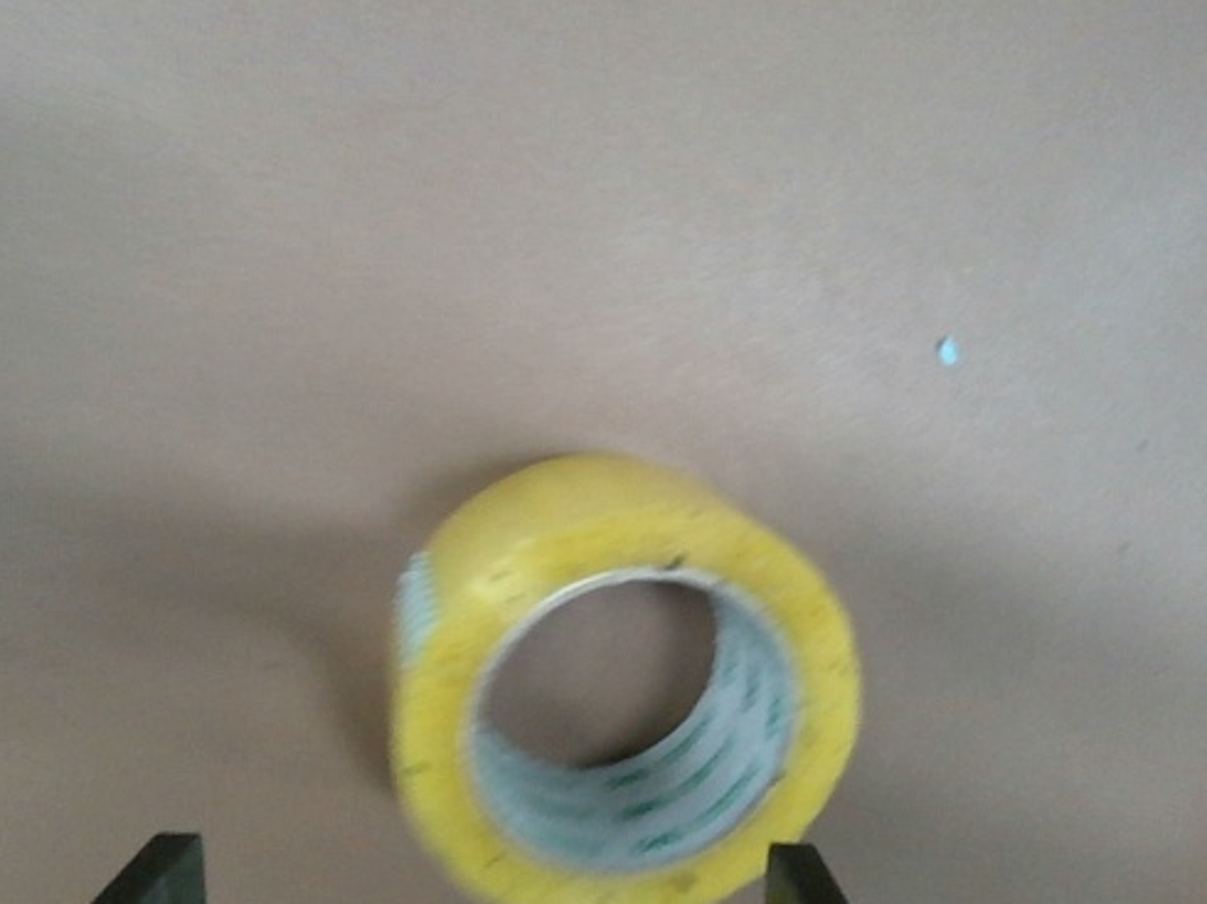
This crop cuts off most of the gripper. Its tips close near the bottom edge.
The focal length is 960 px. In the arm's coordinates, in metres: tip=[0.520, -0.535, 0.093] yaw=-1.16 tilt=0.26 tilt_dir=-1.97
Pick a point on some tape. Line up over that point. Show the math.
Tape: at (641, 841)
Going straight down, the gripper lands at: (459, 757)
Error right in the image: about 0.045 m
Error up in the image: about -0.036 m
Image right, in the arm's axes = (cos(yaw), sin(yaw)) = (cos(-1.16), sin(-1.16)) = (0.399, -0.917)
Image up, in the arm's axes = (-sin(yaw), cos(yaw)) = (0.917, 0.399)
Move = error right * image right + error up * image up = 0.045 * (0.399, -0.917) + (-0.036) * (0.917, 0.399) = (-0.015, -0.056) m
Goal = tip + move = (0.520, -0.535) + (-0.015, -0.056) = (0.505, -0.591) m
Distance to move = sqrt((-0.015)^2 + (-0.056)^2) = 0.058 m
Already lined up (within 0.02 m)? 0.058 >= 0.02, so no
